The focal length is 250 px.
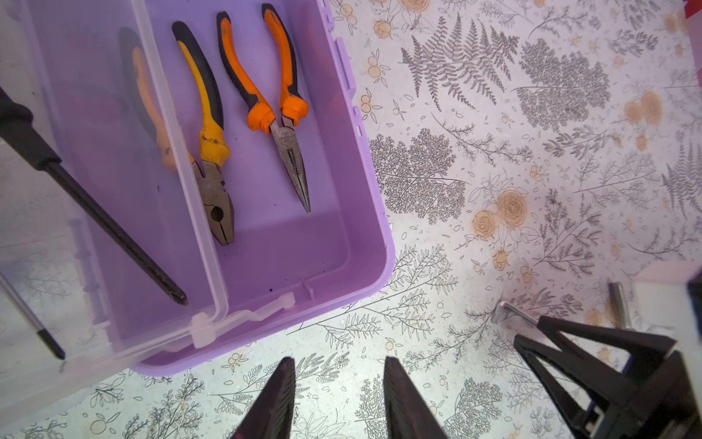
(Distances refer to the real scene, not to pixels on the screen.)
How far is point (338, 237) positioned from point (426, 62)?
0.20 meters

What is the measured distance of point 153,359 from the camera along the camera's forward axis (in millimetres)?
123

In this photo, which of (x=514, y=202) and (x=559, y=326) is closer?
(x=559, y=326)

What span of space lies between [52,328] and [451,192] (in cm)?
34.1

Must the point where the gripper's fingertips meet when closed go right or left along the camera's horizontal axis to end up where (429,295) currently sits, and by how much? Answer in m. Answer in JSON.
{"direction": "right", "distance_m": 0.087}

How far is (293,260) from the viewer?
0.683 feet

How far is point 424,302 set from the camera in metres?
0.24

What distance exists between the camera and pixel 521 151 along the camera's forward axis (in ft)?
0.91

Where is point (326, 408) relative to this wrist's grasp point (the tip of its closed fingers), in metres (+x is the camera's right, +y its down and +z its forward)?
(-0.011, 0.091, 0.115)

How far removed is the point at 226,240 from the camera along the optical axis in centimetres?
18.6

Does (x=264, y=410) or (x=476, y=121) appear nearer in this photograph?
(x=264, y=410)

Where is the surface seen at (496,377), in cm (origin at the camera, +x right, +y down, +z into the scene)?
(15.9, 14.0, 24.9)

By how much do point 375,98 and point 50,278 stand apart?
0.29 m

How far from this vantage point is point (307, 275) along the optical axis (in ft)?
0.69

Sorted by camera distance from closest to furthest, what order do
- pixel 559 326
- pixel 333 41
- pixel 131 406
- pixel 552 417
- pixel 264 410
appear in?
pixel 264 410, pixel 333 41, pixel 131 406, pixel 559 326, pixel 552 417

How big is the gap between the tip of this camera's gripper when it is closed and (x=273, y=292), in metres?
0.12

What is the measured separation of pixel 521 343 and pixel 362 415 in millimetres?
155

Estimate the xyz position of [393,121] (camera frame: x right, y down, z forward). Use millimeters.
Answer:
(53, -101, 242)

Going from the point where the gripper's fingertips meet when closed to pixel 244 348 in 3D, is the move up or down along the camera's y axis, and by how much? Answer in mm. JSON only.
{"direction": "down", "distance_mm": 38}

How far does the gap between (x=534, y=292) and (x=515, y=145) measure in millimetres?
153

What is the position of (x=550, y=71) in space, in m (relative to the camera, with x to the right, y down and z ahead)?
(0.253, -0.180, 0.296)

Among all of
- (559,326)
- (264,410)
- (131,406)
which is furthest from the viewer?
(559,326)

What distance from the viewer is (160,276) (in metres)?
0.12

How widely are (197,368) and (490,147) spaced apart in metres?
0.34

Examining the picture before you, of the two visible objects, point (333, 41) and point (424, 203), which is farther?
point (424, 203)

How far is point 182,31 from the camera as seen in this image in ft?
0.61

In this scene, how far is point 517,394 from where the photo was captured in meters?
0.25
